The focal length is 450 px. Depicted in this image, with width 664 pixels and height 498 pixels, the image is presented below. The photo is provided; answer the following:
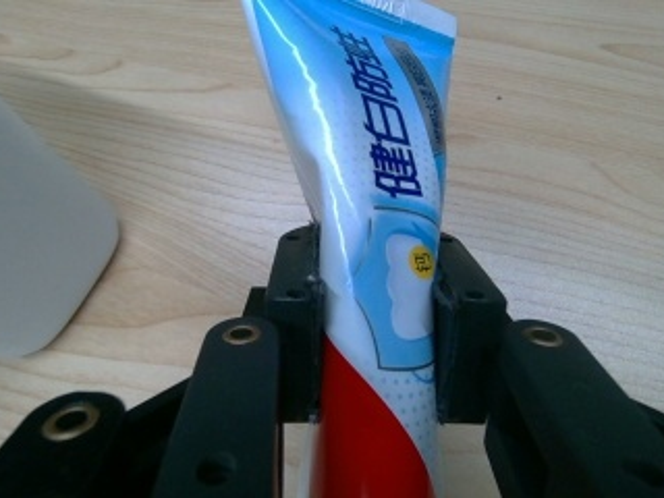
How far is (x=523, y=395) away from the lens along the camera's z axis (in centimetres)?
6.5

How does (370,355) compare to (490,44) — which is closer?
(370,355)

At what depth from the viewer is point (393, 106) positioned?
90 millimetres

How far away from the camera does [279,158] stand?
191mm

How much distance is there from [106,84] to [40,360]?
0.446 feet

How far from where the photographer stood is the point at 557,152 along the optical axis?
17.6cm

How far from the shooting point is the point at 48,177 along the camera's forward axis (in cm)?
14.2

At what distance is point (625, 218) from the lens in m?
0.16

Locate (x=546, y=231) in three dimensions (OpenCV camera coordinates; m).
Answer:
(0.078, -0.006, 0.163)

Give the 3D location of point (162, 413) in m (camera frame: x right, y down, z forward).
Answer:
(-0.025, 0.024, 0.066)

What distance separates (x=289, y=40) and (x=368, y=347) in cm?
6.0

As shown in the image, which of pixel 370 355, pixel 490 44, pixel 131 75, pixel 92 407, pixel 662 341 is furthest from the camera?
pixel 131 75

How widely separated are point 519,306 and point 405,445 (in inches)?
3.65

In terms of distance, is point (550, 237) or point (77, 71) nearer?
point (550, 237)

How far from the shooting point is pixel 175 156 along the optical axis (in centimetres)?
19.9

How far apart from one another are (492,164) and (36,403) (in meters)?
0.19

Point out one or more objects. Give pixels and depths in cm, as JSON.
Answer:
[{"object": "toothpaste tube", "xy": [362, 208], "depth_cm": 8.4}]

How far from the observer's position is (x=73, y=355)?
0.17 metres
